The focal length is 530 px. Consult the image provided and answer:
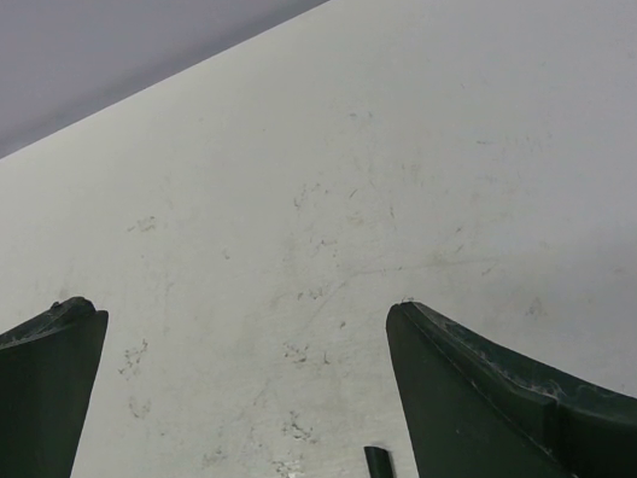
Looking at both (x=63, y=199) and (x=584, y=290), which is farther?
(x=63, y=199)

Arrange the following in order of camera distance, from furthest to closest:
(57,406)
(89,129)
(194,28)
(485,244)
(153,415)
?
(89,129) > (194,28) > (153,415) > (485,244) > (57,406)

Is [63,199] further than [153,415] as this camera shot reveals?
Yes

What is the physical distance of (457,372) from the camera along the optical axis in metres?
0.103

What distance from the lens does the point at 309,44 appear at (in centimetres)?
56.2

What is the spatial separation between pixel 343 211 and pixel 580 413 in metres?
0.379

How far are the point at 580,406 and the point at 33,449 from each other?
0.314 ft

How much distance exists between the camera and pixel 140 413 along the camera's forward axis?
435 millimetres

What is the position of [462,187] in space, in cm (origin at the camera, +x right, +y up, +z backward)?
(10.8, 3.9, -41.5)

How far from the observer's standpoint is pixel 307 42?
56.4 centimetres

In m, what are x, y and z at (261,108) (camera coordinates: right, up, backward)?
(-0.061, 0.137, -0.547)

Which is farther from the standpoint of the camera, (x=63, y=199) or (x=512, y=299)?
(x=63, y=199)

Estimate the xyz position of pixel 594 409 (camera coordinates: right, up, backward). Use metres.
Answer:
(0.037, -0.023, -0.075)

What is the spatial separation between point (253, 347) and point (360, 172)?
17.4cm

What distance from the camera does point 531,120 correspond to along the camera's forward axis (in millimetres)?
420

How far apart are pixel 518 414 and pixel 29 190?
716 mm

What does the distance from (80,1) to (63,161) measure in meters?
0.202

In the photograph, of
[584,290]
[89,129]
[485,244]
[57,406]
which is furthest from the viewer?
[89,129]

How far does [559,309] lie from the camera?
351mm

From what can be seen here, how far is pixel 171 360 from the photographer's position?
17.57 inches

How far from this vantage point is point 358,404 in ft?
1.213

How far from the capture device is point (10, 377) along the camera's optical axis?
0.086 meters

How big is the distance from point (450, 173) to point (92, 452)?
0.383m
